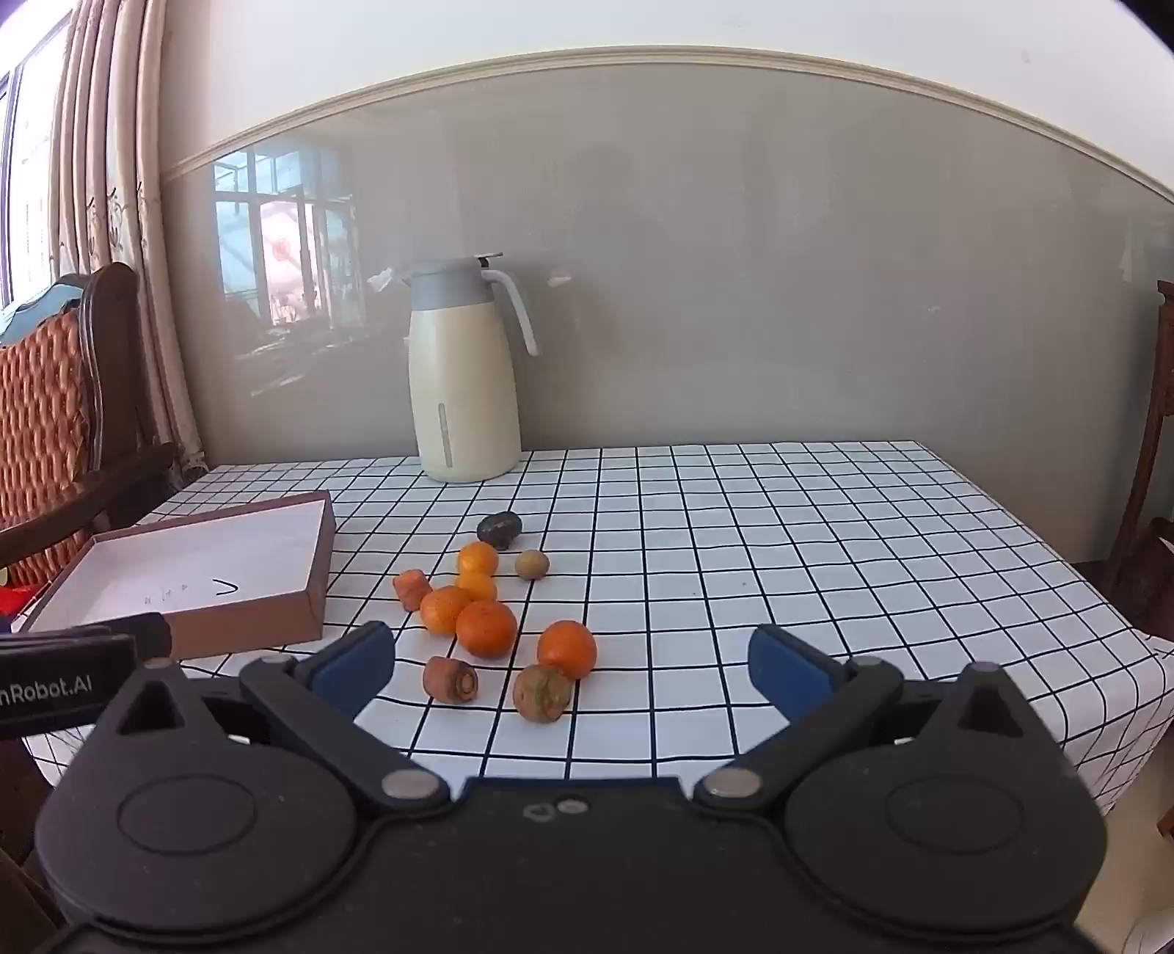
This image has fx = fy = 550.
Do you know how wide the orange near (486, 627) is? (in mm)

40

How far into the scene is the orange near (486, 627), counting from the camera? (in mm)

350

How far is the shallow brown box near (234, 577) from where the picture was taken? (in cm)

46.4

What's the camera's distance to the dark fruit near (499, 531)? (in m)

0.491

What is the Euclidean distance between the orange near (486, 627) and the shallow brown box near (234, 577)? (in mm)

302

